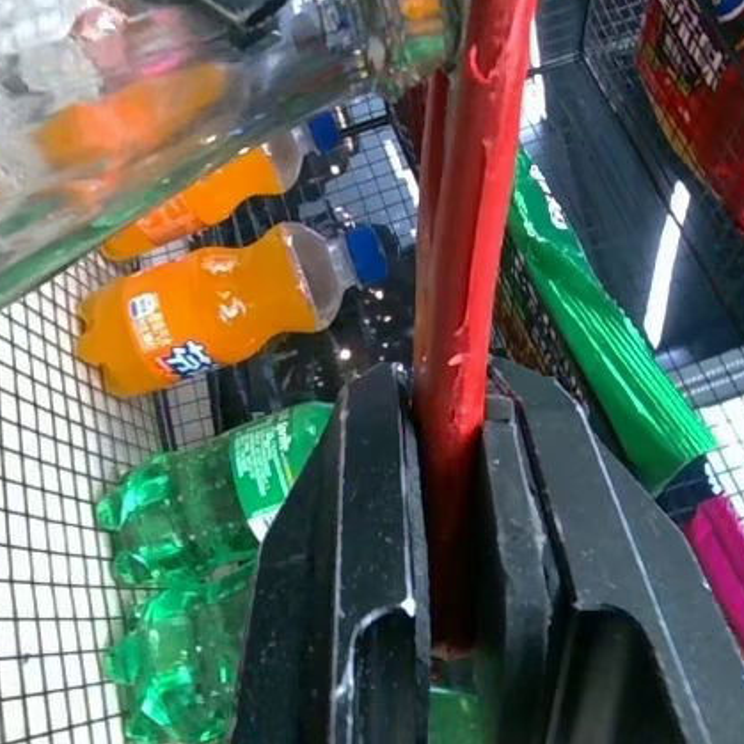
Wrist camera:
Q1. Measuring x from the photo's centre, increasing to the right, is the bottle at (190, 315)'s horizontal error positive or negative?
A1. Negative

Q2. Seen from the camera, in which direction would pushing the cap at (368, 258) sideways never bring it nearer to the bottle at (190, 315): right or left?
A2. Right

